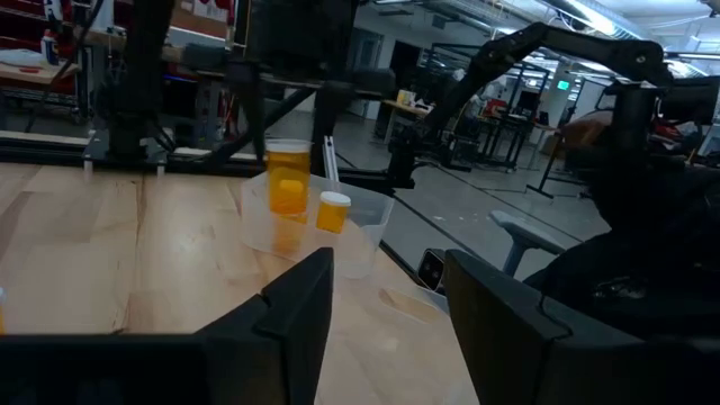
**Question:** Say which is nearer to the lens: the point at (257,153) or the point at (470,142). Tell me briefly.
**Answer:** The point at (257,153) is in front.

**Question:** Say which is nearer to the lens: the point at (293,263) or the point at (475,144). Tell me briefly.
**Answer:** The point at (293,263) is in front.

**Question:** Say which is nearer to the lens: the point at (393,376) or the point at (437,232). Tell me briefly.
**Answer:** The point at (393,376) is in front.

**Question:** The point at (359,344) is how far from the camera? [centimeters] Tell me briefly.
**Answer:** 36 cm.

